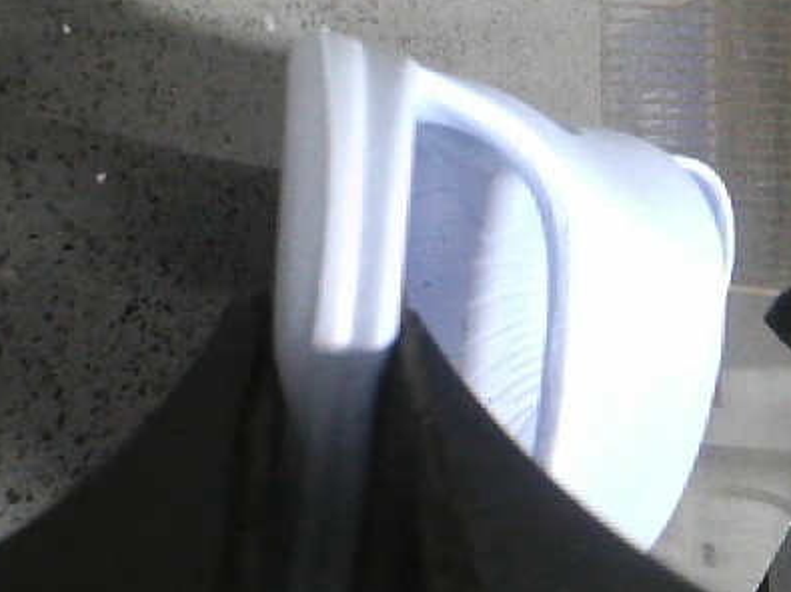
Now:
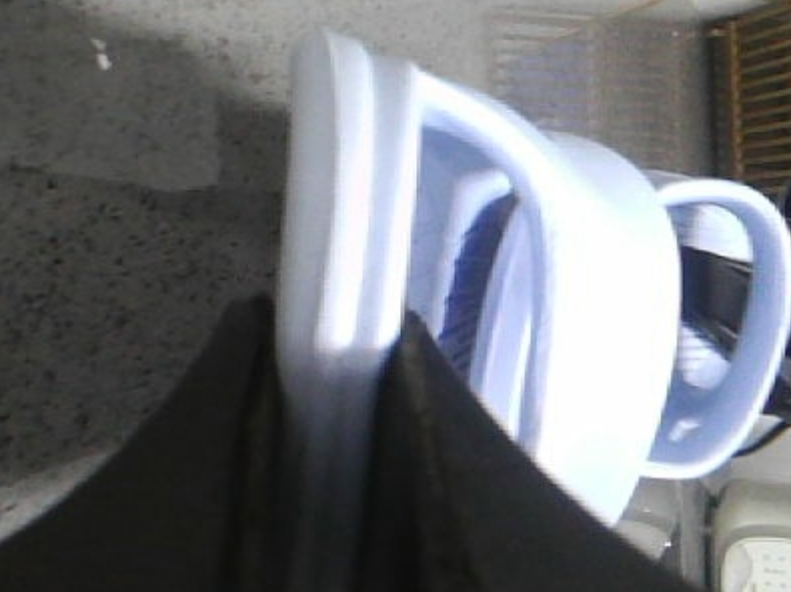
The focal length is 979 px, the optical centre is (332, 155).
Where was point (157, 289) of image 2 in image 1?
hidden
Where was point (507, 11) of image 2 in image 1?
out of view
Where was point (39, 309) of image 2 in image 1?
[218, 256]
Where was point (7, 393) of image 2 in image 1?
[193, 333]
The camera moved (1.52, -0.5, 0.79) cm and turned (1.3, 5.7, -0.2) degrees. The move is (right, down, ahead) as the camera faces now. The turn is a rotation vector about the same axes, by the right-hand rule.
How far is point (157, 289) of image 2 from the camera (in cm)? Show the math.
In image 1: hidden, so can't triangulate
Estimated depth ≈ 25.1 cm
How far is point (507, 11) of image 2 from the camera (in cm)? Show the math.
In image 1: out of view, so can't triangulate
Estimated depth ≈ 57.1 cm
